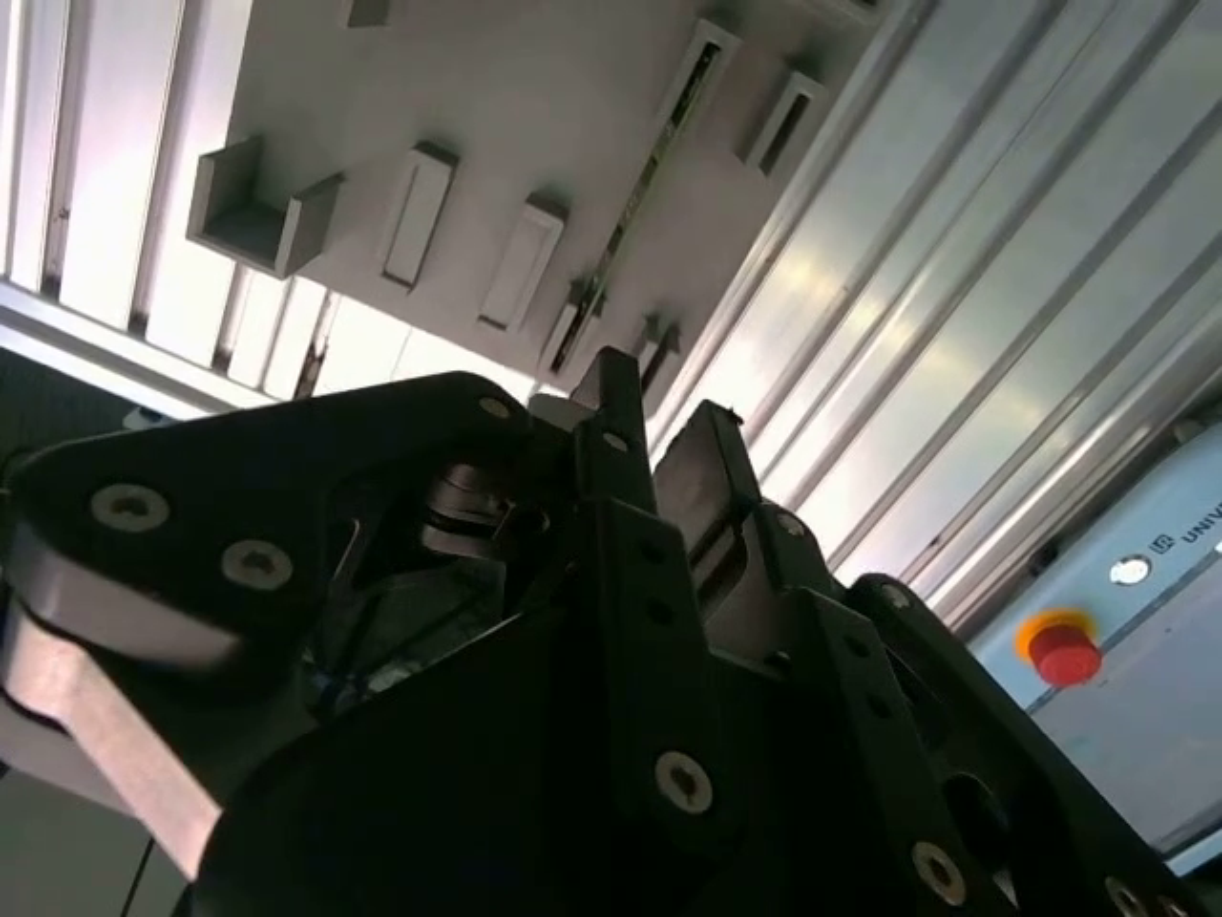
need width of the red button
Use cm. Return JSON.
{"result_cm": 2.8}
